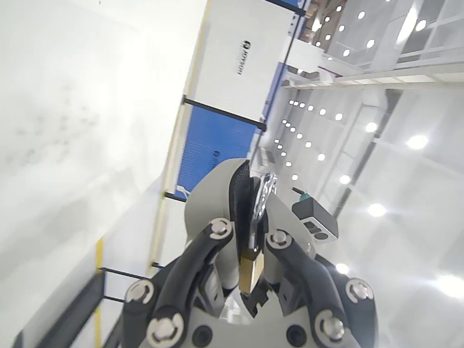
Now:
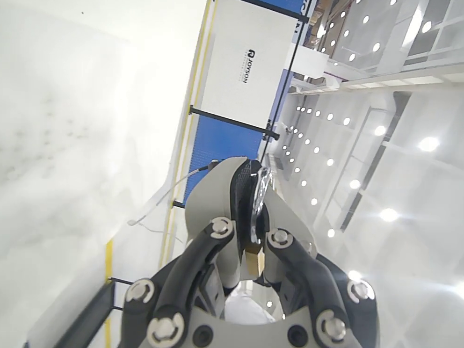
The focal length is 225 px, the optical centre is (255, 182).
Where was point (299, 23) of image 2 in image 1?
[295, 16]
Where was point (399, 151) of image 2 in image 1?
[389, 148]
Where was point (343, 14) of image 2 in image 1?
[339, 8]
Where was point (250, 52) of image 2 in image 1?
[245, 44]
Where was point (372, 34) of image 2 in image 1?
[366, 30]
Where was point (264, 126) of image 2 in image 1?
[257, 119]
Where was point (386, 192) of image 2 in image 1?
[375, 188]
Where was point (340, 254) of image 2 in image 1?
[328, 247]
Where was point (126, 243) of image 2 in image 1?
[117, 233]
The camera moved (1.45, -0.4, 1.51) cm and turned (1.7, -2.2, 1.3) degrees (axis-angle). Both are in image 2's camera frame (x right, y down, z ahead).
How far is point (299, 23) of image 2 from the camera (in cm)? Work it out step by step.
Match in image 1: (295, 16)
Lens distortion: too large to triangulate
Depth by eye ~ 272.7 cm
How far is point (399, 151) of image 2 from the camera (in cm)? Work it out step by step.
Match in image 1: (389, 148)
Lens distortion: small
Without the rotation = (389, 148) rotated by (-1.7, 2.2, -1.3) degrees = (400, 151)
Parallax in x = 400 - 399 = 1 px, too small to triangulate
Depth by eye ~ 405.8 cm
